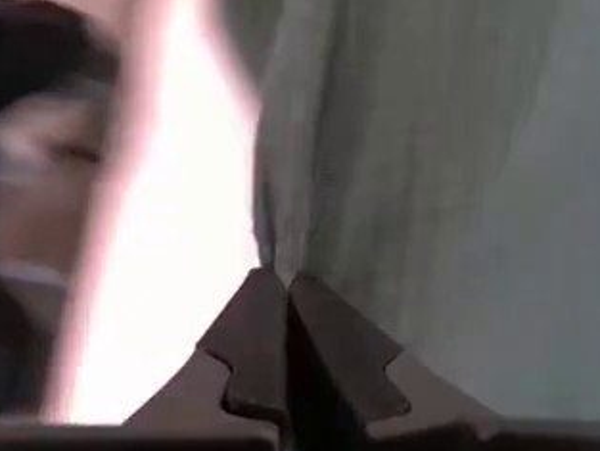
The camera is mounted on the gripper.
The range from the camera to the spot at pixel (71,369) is 16.9 inches.
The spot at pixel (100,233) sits 18.1 inches from the camera.
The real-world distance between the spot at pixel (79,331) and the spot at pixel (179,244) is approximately 3.7 inches.
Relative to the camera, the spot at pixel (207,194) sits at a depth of 18.1 inches.
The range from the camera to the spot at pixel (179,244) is 17.7 inches.
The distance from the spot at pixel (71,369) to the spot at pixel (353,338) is 15.6 inches.
